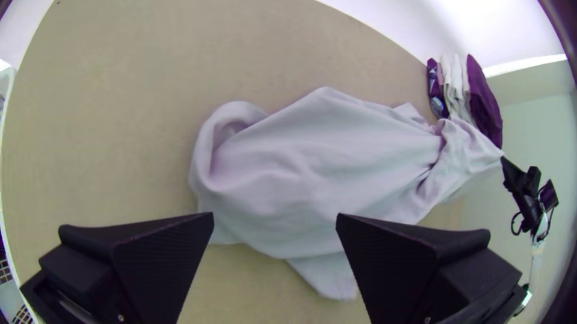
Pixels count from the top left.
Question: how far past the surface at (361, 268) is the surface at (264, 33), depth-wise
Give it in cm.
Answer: 16.1

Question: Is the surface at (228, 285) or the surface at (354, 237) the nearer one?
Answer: surface at (354, 237)

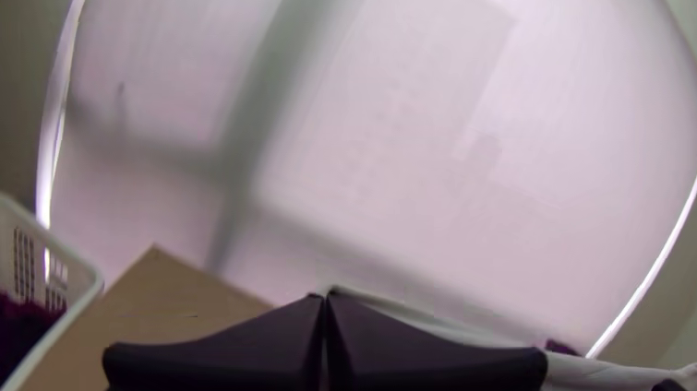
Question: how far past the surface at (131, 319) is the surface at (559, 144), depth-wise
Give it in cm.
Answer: 20.2

